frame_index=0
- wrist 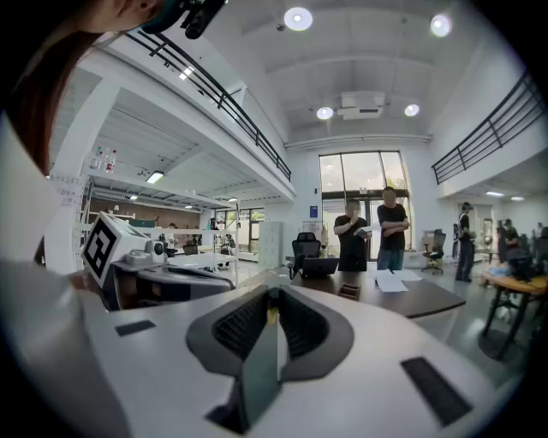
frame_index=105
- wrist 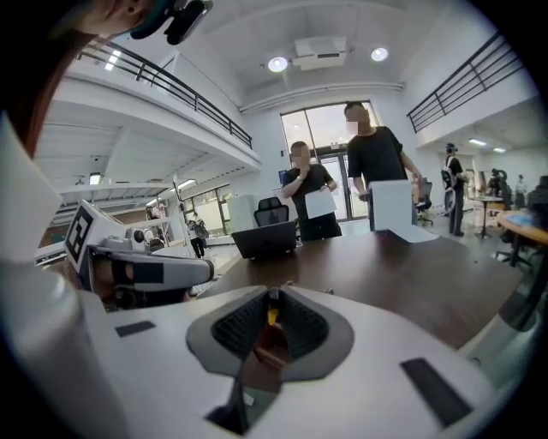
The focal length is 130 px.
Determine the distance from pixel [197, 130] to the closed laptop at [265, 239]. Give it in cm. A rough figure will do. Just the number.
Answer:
223
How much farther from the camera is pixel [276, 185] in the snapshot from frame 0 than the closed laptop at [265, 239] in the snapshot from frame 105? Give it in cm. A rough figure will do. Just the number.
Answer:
267
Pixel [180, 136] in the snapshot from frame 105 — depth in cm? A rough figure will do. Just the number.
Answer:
145
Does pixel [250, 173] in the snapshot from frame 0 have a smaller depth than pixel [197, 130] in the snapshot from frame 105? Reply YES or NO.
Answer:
NO
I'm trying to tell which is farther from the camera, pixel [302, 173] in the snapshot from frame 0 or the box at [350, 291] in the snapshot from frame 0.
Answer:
pixel [302, 173] in the snapshot from frame 0
